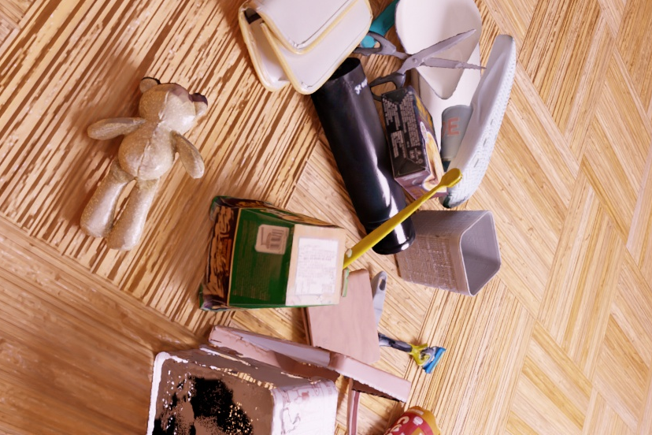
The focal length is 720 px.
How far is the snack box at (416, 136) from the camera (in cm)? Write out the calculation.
Opposite edges: (398, 88), (423, 194)
True span: about 13.6 cm
Span in pixels = sqrt((423 - 398)^2 + (194 - 88)^2) = 109 px
Distance = focal length * true span / span in pixels = 720 * 13.6 / 109 = 89.8 cm
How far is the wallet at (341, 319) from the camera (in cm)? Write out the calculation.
Opposite edges: (364, 269), (364, 363)
True span: about 11.1 cm
Span in pixels = 363 - 269 = 94 px
Distance = focal length * true span / span in pixels = 720 * 11.1 / 94 = 85.0 cm
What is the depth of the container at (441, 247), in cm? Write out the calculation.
Opposite edges: (394, 256), (500, 256)
True span: about 14.2 cm
Span in pixels = 500 - 394 = 106 px
Distance = focal length * true span / span in pixels = 720 * 14.2 / 106 = 96.5 cm
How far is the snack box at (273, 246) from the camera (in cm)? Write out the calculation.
Opposite edges: (207, 253), (345, 253)
True span: about 13.9 cm
Span in pixels = 345 - 207 = 138 px
Distance = focal length * true span / span in pixels = 720 * 13.9 / 138 = 72.5 cm
